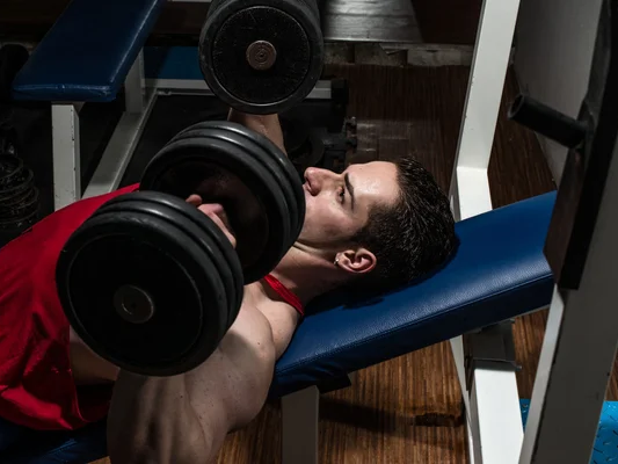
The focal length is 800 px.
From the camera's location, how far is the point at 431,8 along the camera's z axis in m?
4.15

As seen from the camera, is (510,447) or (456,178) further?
(456,178)

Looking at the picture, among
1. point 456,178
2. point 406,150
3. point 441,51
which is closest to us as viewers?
point 456,178

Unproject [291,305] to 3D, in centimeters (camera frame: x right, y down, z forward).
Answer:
(-3, 14, 155)

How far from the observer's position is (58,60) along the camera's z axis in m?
2.37

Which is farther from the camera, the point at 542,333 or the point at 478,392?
the point at 542,333

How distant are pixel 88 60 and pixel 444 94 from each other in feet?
5.87

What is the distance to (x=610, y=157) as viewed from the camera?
726mm

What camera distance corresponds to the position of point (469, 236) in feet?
5.53

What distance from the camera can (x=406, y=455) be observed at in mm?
2055

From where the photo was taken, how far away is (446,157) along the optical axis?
10.4ft

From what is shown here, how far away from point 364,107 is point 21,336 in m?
2.39

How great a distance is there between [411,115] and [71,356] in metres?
2.38

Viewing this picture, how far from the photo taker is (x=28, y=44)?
3914 mm

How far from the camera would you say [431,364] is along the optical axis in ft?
7.61

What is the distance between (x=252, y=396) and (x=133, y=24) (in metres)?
1.65

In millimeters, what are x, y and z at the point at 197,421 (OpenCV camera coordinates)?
(-161, 274, 1160)

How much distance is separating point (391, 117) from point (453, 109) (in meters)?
0.28

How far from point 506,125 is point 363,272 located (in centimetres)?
207

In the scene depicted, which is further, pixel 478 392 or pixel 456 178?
pixel 456 178

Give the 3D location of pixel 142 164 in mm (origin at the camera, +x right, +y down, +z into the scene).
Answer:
(-642, -261, 3089)

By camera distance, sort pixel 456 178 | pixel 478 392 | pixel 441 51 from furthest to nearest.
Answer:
pixel 441 51 → pixel 456 178 → pixel 478 392

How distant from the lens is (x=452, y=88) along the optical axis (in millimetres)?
3661
